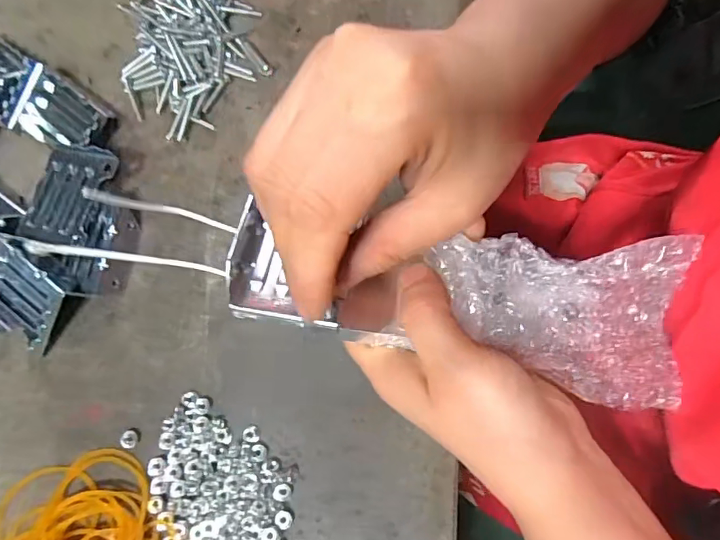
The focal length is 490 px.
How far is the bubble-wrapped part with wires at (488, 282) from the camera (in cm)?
21.6
